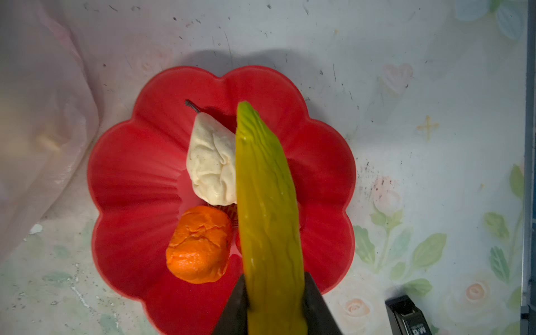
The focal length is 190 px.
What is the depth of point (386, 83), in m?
0.222
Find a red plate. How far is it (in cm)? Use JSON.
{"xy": [130, 174], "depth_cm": 19.2}
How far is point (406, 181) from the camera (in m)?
0.227
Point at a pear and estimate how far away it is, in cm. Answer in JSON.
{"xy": [211, 165], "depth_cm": 15.9}
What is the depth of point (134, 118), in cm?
17.7
